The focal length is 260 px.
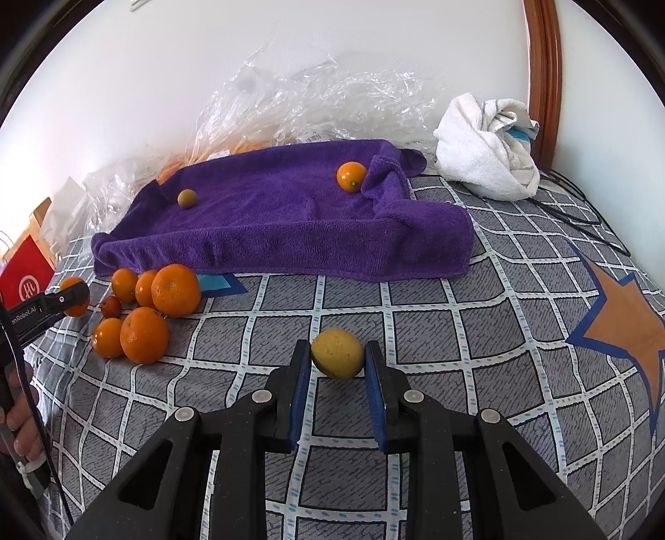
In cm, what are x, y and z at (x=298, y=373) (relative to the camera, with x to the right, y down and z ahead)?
(-1.4, 3.3, 8.8)

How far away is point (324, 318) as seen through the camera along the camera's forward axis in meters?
0.154

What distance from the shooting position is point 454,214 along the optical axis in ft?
0.500

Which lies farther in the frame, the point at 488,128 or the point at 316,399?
the point at 488,128

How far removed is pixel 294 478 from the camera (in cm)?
8.9

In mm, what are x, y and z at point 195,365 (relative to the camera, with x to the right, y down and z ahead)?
(-90, 53, 140)

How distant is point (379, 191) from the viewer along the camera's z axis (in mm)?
223

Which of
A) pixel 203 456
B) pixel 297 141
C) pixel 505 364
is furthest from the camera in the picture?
pixel 297 141

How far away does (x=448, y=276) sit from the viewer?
16.4 cm

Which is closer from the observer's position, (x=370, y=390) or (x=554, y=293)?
(x=370, y=390)

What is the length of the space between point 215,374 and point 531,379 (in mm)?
177

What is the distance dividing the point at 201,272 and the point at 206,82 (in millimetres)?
431

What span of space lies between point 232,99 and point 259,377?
1.480ft

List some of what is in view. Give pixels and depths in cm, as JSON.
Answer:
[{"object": "bed", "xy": [478, 324], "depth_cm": 13.6}, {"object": "yellow fruit", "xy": [338, 353], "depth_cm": 10.7}, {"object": "purple towel", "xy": [283, 224], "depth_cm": 16.8}]

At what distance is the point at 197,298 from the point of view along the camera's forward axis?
0.546 ft

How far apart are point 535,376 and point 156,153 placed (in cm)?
71.1

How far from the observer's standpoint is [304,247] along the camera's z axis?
17.2cm

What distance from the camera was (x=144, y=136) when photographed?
0.392 m
